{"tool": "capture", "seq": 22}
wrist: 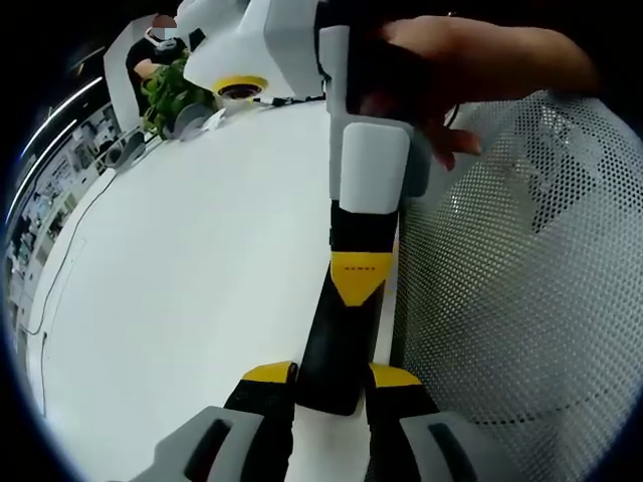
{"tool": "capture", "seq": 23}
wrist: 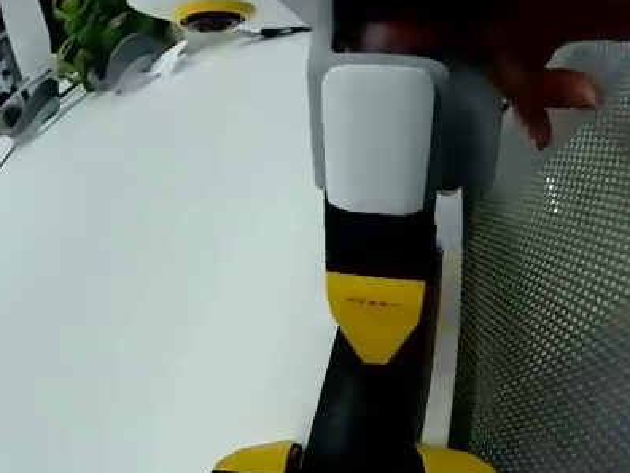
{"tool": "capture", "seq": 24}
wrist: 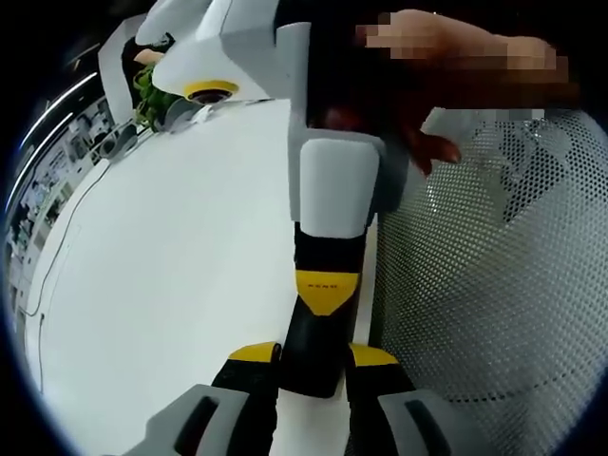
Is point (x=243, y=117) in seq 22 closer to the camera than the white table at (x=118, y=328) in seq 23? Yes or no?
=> no
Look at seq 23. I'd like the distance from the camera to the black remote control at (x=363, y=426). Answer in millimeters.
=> approximately 103 mm
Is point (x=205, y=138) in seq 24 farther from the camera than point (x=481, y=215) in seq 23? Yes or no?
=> yes
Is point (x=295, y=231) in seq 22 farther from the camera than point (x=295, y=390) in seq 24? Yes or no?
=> yes
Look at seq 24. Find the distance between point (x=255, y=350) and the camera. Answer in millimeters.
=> approximately 87 mm
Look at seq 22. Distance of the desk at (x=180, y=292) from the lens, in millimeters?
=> approximately 150 mm
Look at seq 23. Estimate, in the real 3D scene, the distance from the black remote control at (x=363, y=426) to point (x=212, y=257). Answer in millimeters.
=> approximately 124 mm
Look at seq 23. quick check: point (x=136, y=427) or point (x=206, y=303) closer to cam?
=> point (x=136, y=427)
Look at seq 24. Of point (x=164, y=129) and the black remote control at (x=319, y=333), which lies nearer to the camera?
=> the black remote control at (x=319, y=333)
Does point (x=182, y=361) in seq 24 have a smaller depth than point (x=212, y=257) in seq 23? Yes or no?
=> yes
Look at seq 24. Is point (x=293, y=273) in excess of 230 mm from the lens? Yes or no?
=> no
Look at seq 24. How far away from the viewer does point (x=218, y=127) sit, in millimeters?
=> approximately 341 mm
